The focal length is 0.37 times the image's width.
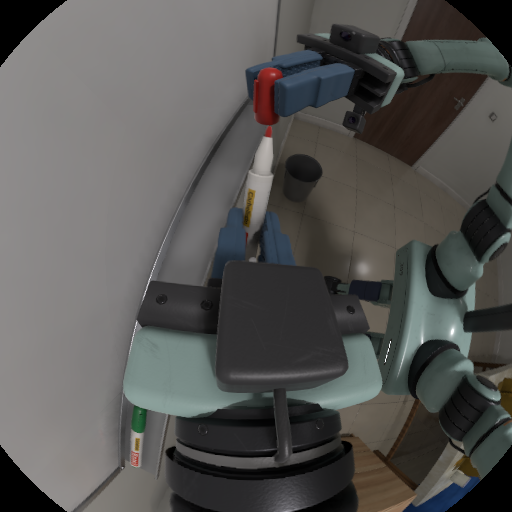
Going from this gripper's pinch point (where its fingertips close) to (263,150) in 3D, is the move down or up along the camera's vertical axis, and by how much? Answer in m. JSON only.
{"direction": "up", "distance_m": 0.040}

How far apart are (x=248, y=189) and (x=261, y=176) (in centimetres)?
1.4

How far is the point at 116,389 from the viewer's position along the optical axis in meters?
0.136

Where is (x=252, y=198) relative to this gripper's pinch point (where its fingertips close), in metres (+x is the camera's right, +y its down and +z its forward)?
(0.001, -0.013, -0.028)

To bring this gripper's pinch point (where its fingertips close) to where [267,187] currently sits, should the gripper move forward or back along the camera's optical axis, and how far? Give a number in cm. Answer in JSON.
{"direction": "back", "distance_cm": 3.2}

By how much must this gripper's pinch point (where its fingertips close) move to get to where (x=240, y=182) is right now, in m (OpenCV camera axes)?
(-0.016, -0.066, 0.073)

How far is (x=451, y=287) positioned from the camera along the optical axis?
0.266 metres

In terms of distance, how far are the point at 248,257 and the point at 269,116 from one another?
0.114 metres

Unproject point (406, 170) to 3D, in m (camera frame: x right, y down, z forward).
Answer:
(1.630, -0.926, 1.479)

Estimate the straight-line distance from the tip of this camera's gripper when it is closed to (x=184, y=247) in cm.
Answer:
9.2

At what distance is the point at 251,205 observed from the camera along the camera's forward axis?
0.431ft

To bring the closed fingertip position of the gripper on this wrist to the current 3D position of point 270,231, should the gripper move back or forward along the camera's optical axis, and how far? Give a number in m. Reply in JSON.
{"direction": "back", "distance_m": 0.029}

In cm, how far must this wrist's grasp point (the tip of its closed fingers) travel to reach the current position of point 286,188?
115.2

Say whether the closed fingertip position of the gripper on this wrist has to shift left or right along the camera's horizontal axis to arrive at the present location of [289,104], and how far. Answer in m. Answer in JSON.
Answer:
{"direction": "right", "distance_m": 0.025}

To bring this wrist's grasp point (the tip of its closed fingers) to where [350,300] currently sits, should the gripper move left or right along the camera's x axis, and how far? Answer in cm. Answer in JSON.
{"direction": "right", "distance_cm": 4.7}

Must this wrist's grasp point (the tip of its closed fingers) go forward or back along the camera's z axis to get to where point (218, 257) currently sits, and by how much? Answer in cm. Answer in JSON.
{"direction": "back", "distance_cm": 5.5}

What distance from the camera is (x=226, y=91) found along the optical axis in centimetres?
19.6

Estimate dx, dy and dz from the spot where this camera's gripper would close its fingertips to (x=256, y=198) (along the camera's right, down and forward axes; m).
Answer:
(0.004, -0.013, -0.029)

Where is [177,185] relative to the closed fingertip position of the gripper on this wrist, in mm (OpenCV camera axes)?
(-82, -51, 33)
